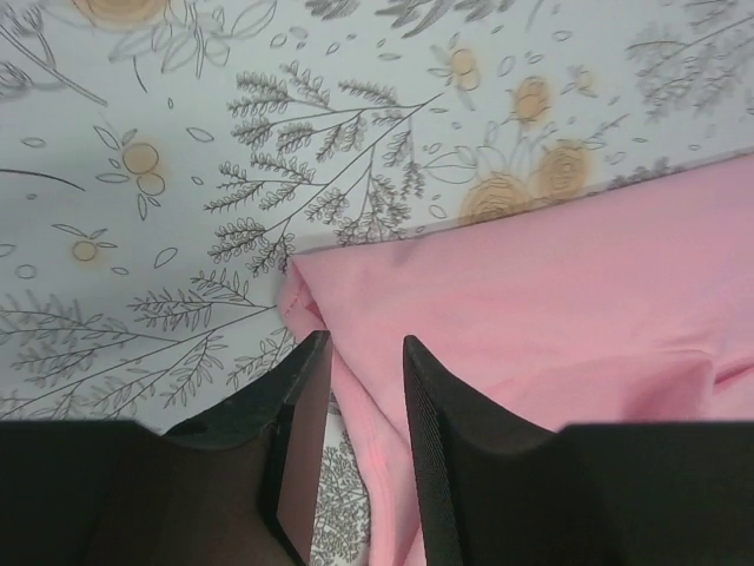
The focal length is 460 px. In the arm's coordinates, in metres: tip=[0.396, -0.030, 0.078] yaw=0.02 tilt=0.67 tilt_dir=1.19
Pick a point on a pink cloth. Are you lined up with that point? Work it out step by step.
Pink cloth: pixel (603, 307)
Spot straight below the gripper: (328, 298)
Gap right in the picture: about 0.150 m
Gap up in the picture: about -0.018 m
Picture right, in the arm's axes = (cos(yaw), sin(yaw)) = (cos(0.02), sin(0.02)) = (1.000, 0.020)
Picture up, in the arm's axes = (-sin(yaw), cos(yaw)) = (-0.020, 1.000)
Move = gap right * picture right + gap up * picture up = 0.150 * (1.000, 0.020) + (-0.018) * (-0.020, 1.000) = (0.150, -0.015) m
Goal = tip + move = (0.396, -0.030) + (0.150, -0.015) = (0.546, -0.045) m
Distance to move = sqrt(0.150^2 + (-0.015)^2) = 0.151 m
Lined up (within 0.02 m)? 0.151 >= 0.02, so no
